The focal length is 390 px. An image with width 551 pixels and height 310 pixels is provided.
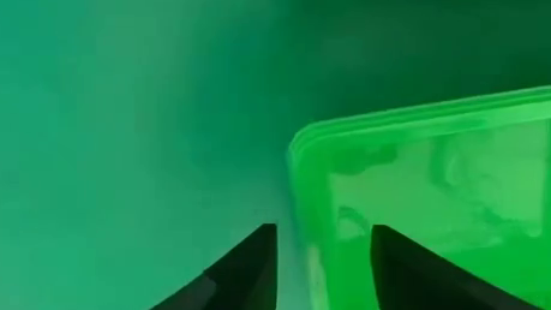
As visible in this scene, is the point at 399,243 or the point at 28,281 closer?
the point at 399,243

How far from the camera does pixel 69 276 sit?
16.9 centimetres

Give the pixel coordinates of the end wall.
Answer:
[317,308]

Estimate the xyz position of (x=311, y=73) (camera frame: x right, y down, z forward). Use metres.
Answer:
(0.014, -0.031, 0.152)

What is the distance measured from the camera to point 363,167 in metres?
0.15

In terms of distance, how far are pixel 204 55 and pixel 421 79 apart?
0.279ft

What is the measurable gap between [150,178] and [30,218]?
0.05 metres

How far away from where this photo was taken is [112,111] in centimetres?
15.3

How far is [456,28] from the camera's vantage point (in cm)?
15.0

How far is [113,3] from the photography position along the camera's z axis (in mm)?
144

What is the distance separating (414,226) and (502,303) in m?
0.10

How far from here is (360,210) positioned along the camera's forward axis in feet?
0.51

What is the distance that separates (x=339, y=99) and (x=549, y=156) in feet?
0.29

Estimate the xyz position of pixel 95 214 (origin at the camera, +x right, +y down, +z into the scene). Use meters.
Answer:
(-0.075, 0.025, 0.162)

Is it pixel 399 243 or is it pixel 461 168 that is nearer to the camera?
pixel 399 243

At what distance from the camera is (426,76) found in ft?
0.50

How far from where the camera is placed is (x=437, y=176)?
0.15m
